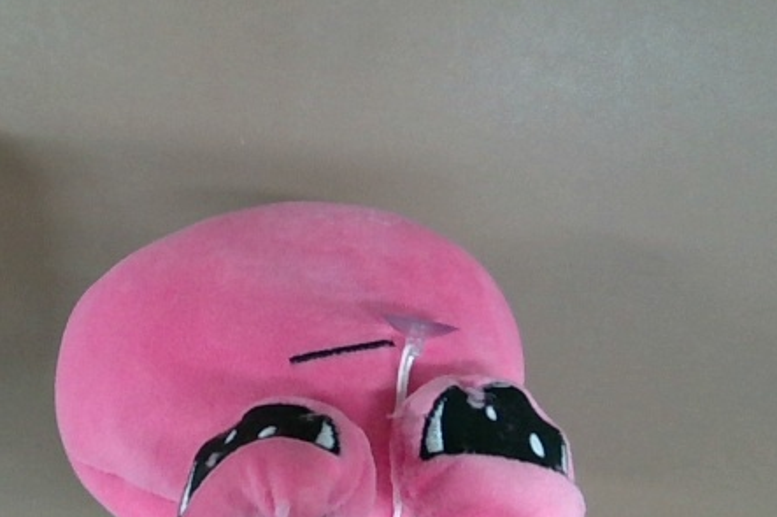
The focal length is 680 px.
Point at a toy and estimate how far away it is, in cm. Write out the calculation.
Position in the image: (290, 365)
Endpoints: (62, 435), (521, 373)
Size in pixels = √((521 - 62)² + (435 - 373)²) = 463 px
Real size ≈ 15.0 cm
Distance from the camera = focal length × real size / size in pixels = 680 × 15.0 / 463 = 22.0 cm
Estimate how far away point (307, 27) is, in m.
0.427
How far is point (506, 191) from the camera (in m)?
0.437
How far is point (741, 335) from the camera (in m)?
0.440
